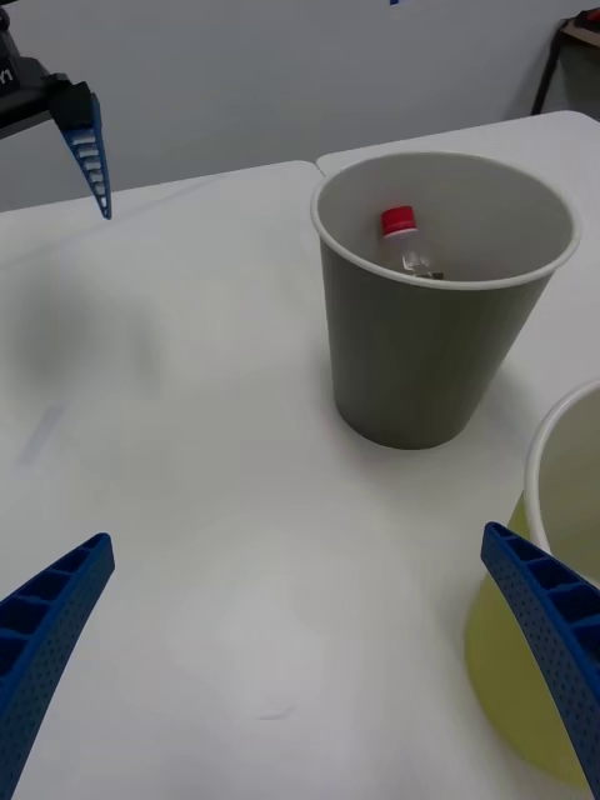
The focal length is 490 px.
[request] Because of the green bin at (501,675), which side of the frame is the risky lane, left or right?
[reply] right
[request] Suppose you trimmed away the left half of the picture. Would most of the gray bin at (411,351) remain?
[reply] yes
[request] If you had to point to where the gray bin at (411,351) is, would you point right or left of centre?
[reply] right
